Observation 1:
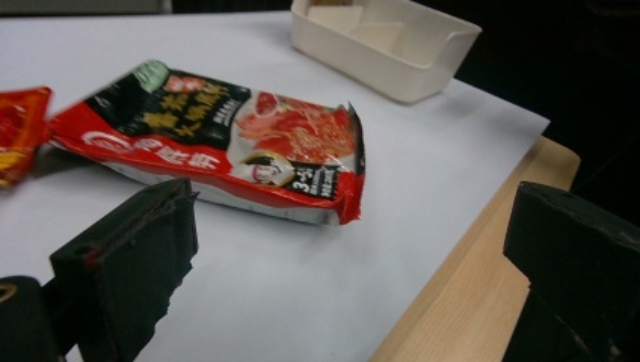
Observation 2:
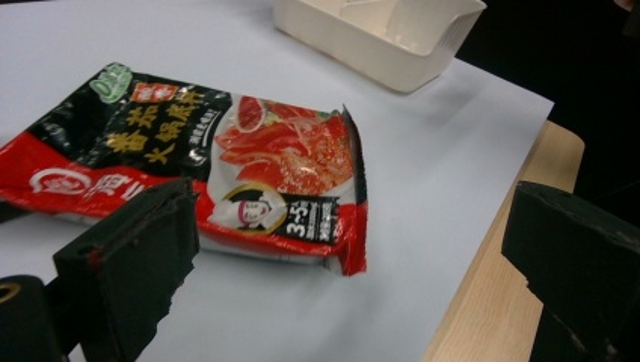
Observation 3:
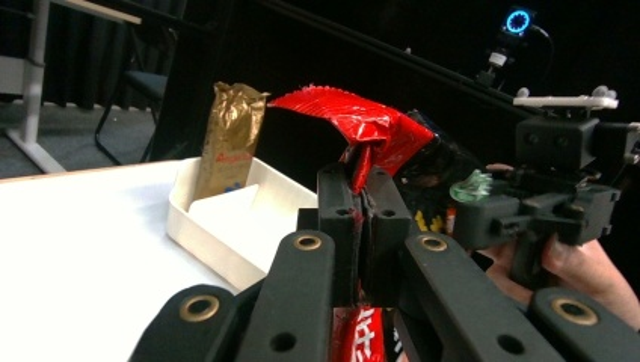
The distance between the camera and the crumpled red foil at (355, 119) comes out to 9 centimetres.
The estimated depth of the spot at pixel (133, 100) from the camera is 216 centimetres.
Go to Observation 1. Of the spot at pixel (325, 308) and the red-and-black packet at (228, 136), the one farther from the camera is the red-and-black packet at (228, 136).
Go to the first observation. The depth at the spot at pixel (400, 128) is 36 centimetres.
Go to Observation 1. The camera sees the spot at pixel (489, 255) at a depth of 26 centimetres.
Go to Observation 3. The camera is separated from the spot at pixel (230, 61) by 127 centimetres.
